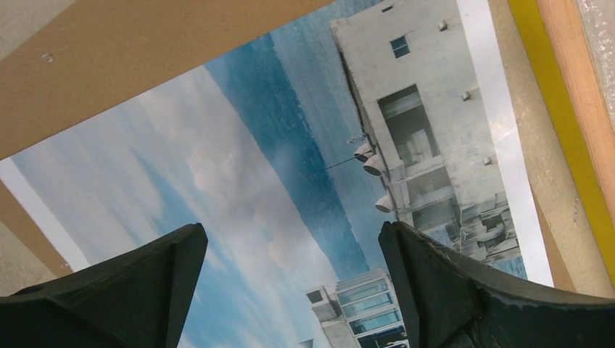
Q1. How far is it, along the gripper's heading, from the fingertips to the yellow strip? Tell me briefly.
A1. 0.062 m more.

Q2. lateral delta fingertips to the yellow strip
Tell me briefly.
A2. Roughly 0.151 m right for the yellow strip.

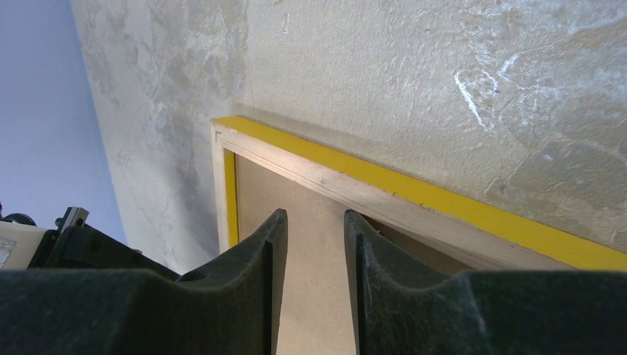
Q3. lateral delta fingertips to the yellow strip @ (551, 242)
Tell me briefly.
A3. Roughly 0.074 m right for the yellow strip @ (551, 242).

